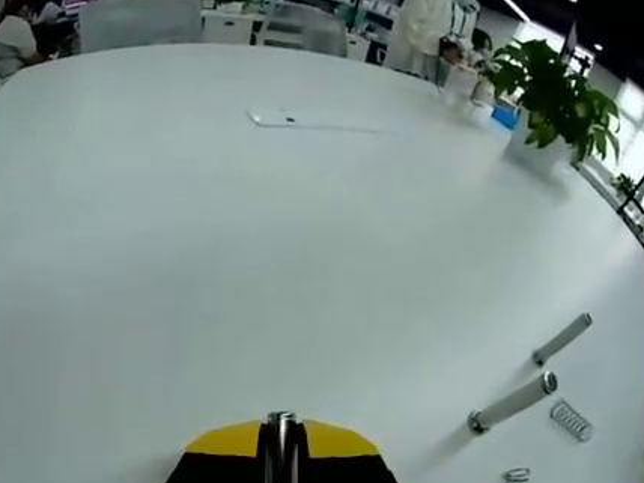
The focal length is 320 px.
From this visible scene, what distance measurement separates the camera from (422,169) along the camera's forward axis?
0.39m

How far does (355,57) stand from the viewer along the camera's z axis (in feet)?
9.43

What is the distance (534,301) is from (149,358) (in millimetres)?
323

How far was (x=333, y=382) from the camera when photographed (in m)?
0.15

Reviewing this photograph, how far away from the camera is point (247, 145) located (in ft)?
1.00

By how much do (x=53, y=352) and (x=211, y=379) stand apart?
8.6 centimetres

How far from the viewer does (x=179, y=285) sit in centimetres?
16.5

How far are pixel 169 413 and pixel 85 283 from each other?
3.63 inches

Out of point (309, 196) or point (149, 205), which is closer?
point (149, 205)

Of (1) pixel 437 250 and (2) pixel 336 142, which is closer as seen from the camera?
(1) pixel 437 250

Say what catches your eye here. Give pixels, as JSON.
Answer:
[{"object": "held pin", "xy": [285, 482]}]

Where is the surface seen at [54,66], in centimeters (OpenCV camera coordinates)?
(-59.7, -44.3, 46.3)

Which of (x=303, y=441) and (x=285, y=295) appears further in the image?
(x=285, y=295)

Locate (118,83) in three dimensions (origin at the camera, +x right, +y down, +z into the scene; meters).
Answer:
(-0.314, -0.268, 0.390)

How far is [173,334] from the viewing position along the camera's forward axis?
0.467ft

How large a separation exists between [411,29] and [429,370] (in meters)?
1.55

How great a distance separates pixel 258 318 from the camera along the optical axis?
0.17 metres

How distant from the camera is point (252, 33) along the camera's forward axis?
92.67 inches
